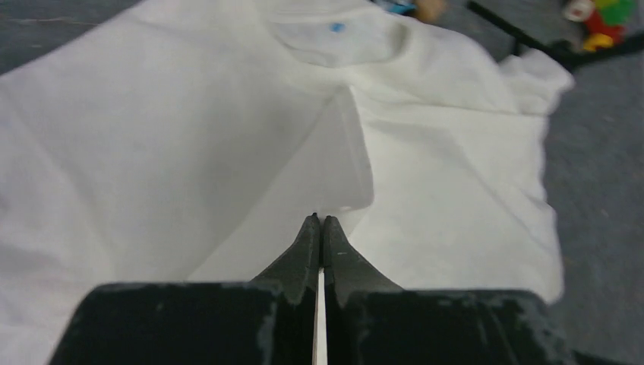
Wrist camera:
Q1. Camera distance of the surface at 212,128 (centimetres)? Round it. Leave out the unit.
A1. 25

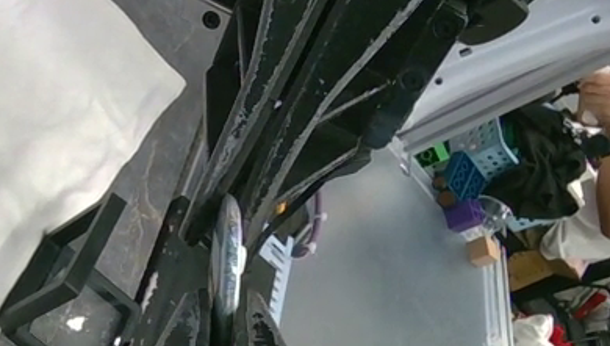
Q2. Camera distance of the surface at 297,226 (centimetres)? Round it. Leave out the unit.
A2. 63

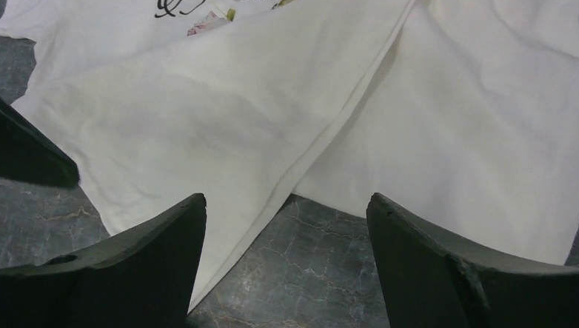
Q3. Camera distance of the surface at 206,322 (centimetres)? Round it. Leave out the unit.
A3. 25

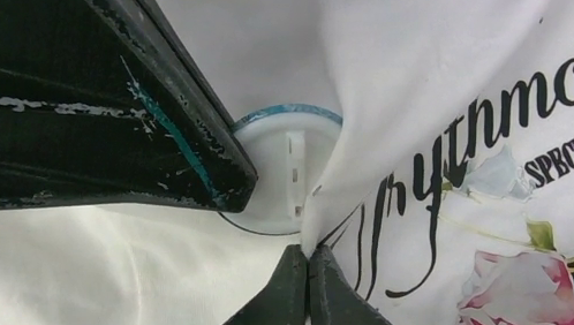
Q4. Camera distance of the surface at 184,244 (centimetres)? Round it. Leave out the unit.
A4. 18

